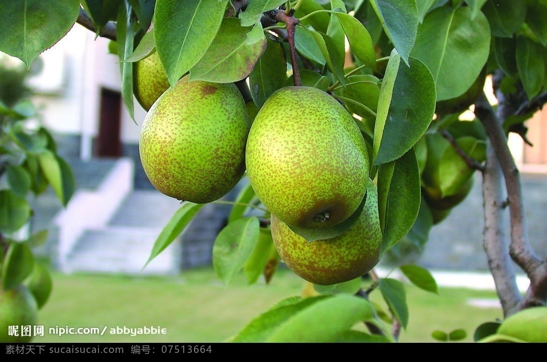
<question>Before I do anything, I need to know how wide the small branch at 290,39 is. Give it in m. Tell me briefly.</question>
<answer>The real width of the small branch at 290,39 is roughly 0.004m.</answer>
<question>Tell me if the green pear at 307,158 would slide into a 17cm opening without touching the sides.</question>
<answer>Yep</answer>
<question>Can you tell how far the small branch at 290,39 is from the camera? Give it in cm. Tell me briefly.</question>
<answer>From where the picture was taken, the small branch at 290,39 is about 53.6cm away.</answer>
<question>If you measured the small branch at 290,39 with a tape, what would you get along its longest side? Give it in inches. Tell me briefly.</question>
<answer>In real life, the small branch at 290,39 is about 1.8in long.</answer>
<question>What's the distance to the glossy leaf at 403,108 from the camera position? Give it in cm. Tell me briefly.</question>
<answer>The distance between the lens and the glossy leaf at 403,108 is 52.8cm.</answer>
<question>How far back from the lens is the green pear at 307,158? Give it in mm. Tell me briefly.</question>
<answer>In camera coordinates, the green pear at 307,158 has a depth of 508mm.</answer>
